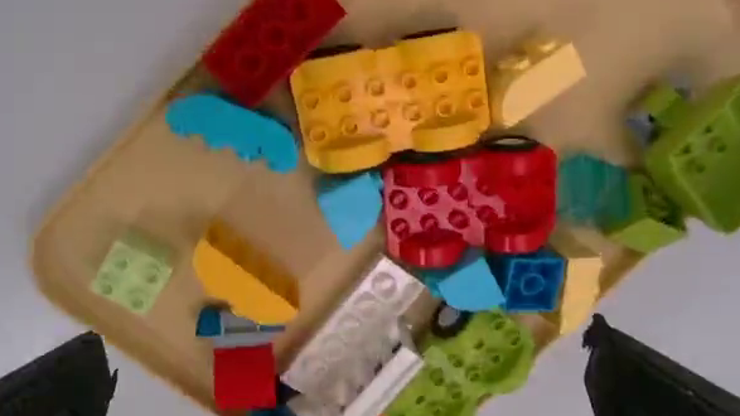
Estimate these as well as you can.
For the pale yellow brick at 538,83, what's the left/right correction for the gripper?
Right 9.4 centimeters
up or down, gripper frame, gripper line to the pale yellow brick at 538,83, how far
Up 0.8 centimeters
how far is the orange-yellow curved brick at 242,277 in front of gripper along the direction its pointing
Around 13.0 centimeters
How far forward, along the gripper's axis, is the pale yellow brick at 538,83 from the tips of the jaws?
Around 16.7 centimeters
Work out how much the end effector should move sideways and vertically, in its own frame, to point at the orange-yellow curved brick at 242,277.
Left 5.3 centimeters, then down 8.0 centimeters
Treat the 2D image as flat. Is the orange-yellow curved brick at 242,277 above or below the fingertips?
Above
